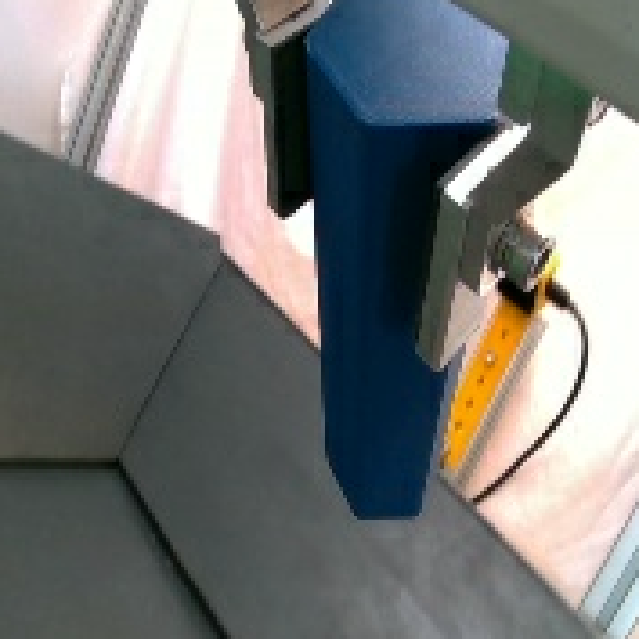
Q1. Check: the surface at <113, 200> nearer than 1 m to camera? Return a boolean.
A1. true

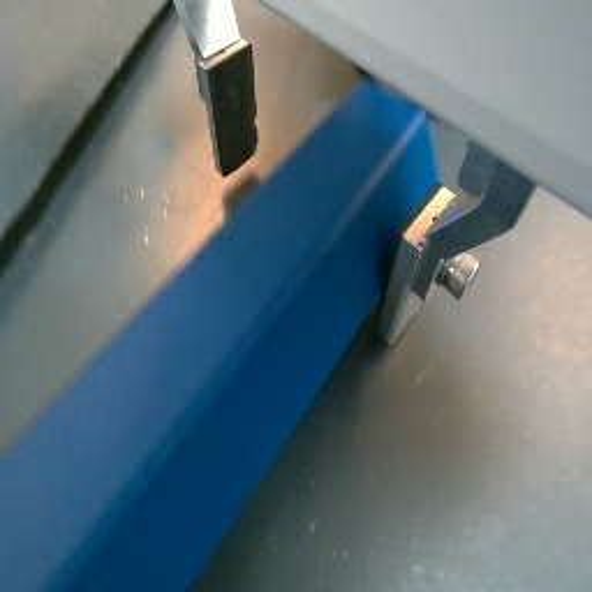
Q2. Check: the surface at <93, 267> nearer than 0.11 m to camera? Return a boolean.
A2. false

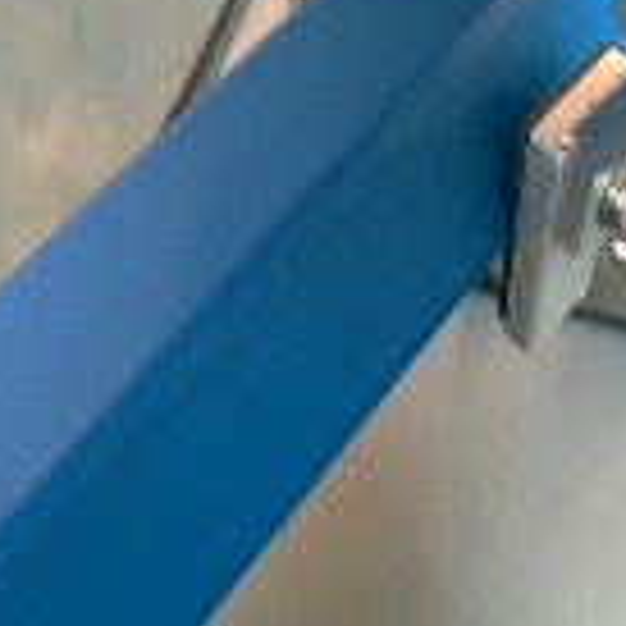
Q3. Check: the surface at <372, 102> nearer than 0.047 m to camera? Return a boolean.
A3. false

